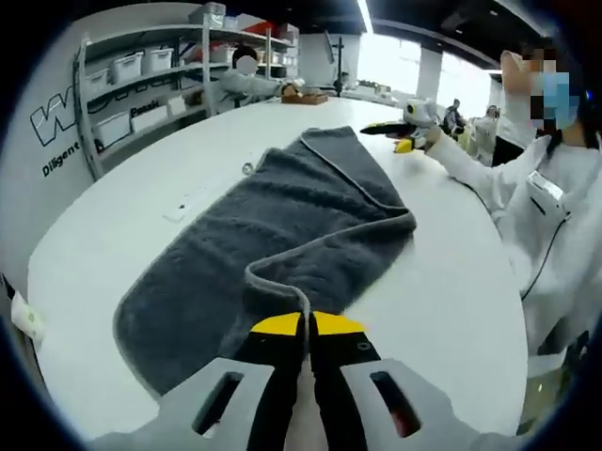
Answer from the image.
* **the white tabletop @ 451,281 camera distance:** 0.20 m
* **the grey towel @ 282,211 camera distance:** 0.28 m
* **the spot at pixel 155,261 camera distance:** 0.21 m
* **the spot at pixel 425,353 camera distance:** 0.14 m
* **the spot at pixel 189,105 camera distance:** 2.06 m
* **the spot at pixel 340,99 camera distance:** 1.56 m
